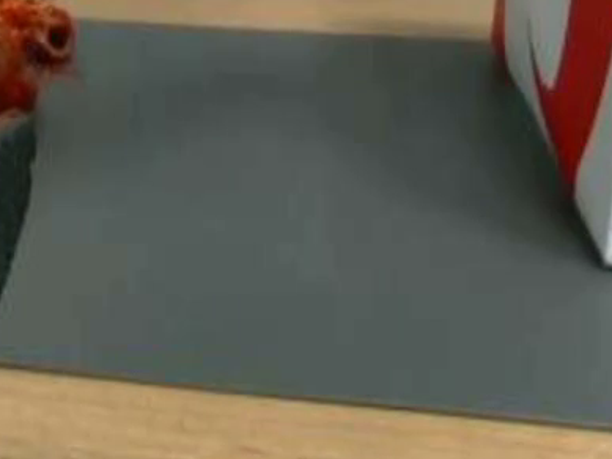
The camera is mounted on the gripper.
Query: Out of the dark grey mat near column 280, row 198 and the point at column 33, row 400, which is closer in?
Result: The point at column 33, row 400.
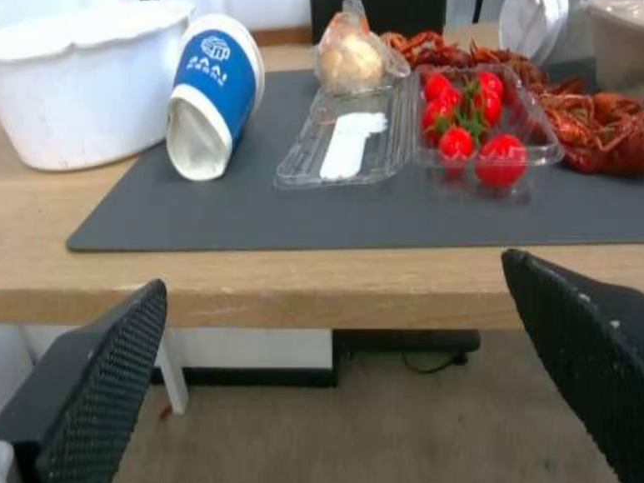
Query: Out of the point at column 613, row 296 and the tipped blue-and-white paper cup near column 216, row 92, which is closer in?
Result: The point at column 613, row 296.
